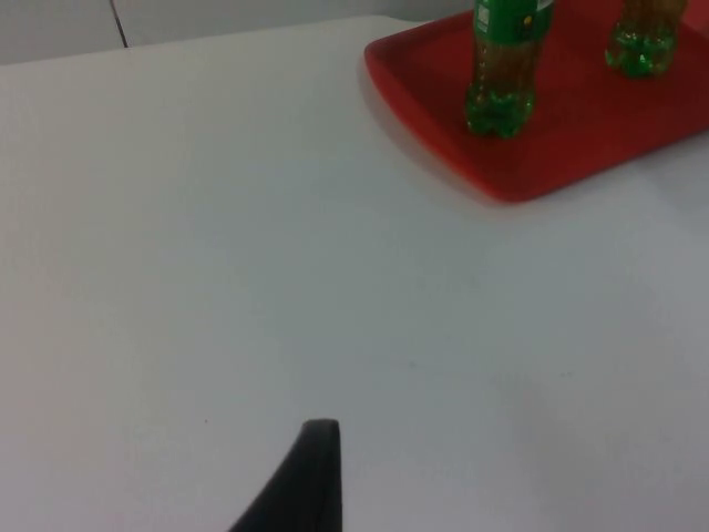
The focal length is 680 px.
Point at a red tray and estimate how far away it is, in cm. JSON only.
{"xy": [596, 119], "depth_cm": 62.3}
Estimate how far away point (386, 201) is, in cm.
56.8
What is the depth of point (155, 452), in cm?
43.0
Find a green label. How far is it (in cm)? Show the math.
Position in the image: (505, 21)
Opposite edges: (475, 22), (550, 22)
Apparent size = 550 - 475 = 75 px
Physical size: about 5.7 cm
Depth = focal length * physical size / apparent size = 680 * 5.7 / 75 = 51.7 cm
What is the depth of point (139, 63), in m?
0.707
